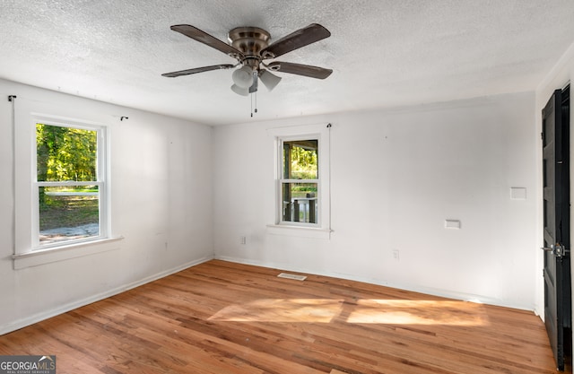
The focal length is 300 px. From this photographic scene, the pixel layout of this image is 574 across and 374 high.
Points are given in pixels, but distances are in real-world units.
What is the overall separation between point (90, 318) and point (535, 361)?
3975 mm

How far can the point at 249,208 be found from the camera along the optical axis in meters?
5.01

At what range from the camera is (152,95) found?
3.32 meters

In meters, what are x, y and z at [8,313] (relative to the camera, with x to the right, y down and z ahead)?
(-2.59, 1.18, 2.80)

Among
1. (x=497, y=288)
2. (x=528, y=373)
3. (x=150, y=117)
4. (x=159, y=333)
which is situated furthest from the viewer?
(x=150, y=117)

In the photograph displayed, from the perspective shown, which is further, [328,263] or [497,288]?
[328,263]

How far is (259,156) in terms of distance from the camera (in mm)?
4887

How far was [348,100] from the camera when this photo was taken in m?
3.59

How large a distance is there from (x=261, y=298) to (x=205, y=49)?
273 cm

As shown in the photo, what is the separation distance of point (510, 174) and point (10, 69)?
492cm

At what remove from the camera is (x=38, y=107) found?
3.02m

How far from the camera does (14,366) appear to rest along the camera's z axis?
7.64 ft

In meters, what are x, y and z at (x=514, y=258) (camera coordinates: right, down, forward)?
(2.51, 0.79, 3.32)

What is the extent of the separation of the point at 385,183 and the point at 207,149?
9.88 ft

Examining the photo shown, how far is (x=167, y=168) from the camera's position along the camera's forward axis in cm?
449

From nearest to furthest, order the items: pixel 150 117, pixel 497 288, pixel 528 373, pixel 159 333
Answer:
pixel 528 373, pixel 159 333, pixel 497 288, pixel 150 117

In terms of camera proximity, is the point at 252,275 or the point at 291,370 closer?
the point at 291,370

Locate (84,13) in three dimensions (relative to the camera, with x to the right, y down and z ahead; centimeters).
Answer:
(-112, -96, 166)

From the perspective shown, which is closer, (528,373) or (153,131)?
(528,373)

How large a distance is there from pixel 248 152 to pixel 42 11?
3432mm

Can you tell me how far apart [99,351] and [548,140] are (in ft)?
13.7

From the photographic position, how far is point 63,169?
3.32 metres

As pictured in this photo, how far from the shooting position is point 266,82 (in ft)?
6.83
